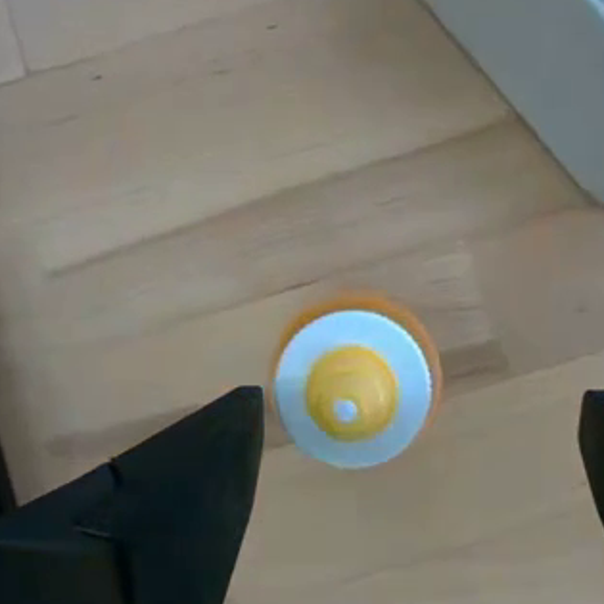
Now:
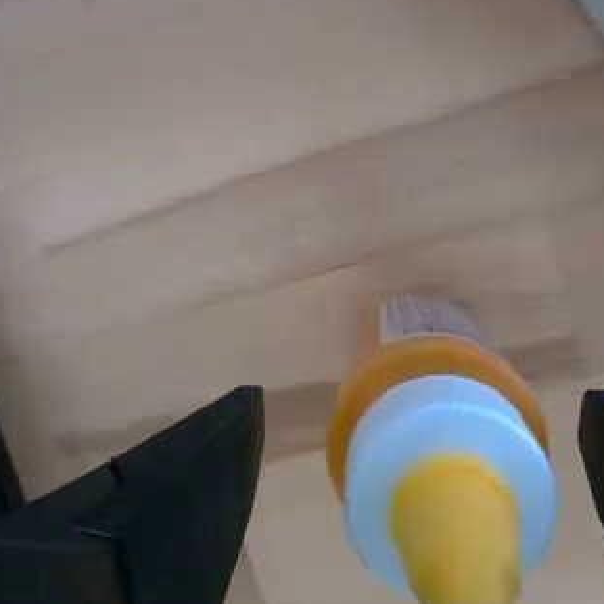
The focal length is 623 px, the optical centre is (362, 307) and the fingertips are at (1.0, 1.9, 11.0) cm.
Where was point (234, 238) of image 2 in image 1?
[210, 263]
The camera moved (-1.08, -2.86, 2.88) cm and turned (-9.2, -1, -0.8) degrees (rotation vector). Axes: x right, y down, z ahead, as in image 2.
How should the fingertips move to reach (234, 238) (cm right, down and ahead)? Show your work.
Match in image 1: (210, 263)
Lens distortion: small
Without the rotation = (210, 263) rotated by (9.2, 1, 0.8) degrees = (219, 159)
Shift in y = 159 - 238 = -79 px
Pixels from centre = 159 - 307 = -148 px
Depth = (focal length · move down - pixels from centre · move ahead) / shift = (623 · (-2.86) - (-148) · 2.88) / (-79) = (-1781.78 - (-426.24)) / (-79) = -1355.54 / (-79) = 17.2 cm
Right of the camera = (x - centre x) · depth / focal length = (234 - 362) · 17.2 / 623 = -3.5 cm
Down from the camera = (y - centre y) · depth / focal length = (238 - 307) · 17.2 / 623 = -1.9 cm
Offset = (right, down, depth) - fingertips = (-3.5, -1.9, 17.2) - (1.0, 1.9, 11.0) = (-4.5, -3.8, 6.2) cm
Between the fingers? no
